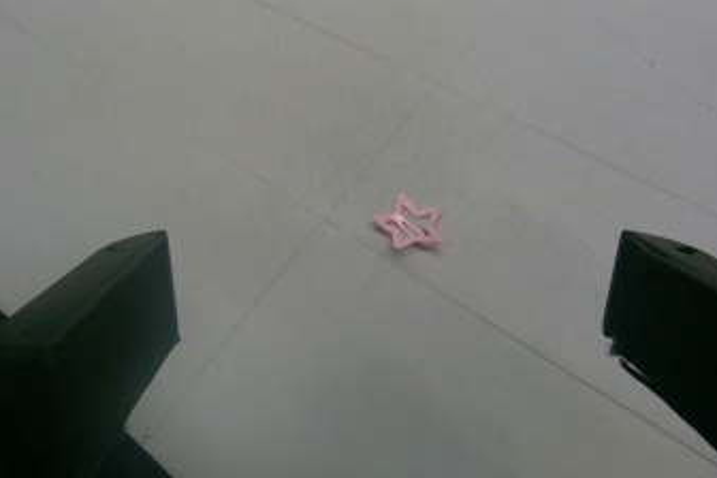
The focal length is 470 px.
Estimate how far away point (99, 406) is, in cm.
6.3
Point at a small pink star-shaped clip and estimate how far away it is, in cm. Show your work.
Location: (408, 235)
Opposite edges: (376, 223), (438, 219)
Span in the image = √((438 - 376)² + (223 - 219)²) = 62 px
Real span ≈ 2.6 cm
Depth = focal length · real span / span in the image = 470 · 2.6 / 62 = 19.7 cm
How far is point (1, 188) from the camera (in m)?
0.219
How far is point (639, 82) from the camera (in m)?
0.228
